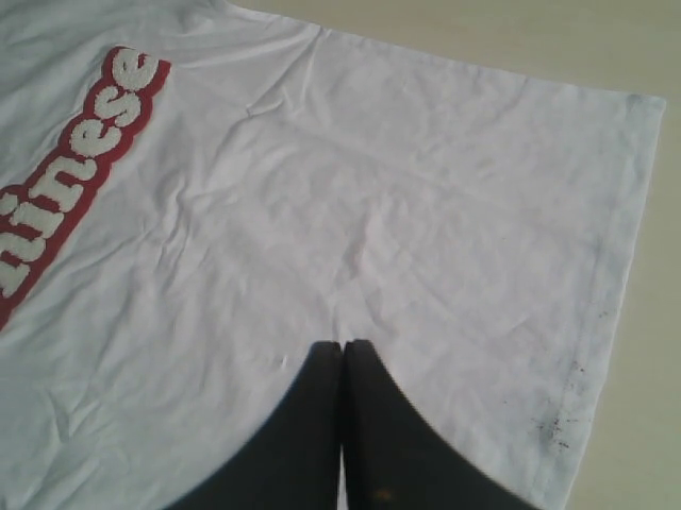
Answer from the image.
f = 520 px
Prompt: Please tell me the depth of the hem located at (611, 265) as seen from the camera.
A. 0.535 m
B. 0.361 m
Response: B

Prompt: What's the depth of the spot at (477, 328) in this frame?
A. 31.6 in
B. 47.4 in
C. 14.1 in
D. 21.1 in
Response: C

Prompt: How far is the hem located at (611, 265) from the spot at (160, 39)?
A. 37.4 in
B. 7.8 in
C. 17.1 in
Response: C

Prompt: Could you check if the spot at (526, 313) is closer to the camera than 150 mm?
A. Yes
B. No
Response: B

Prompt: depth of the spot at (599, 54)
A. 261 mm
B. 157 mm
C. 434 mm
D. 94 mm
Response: C

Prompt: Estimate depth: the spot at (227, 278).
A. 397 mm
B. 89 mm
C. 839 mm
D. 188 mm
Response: A

